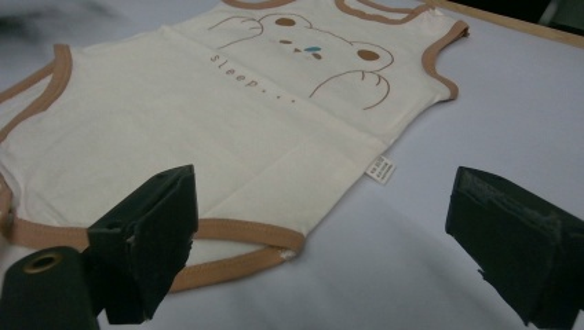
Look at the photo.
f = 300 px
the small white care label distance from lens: 181 millimetres
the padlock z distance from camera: Padlock not visible
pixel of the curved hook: Not in this picture
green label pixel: Not in the image
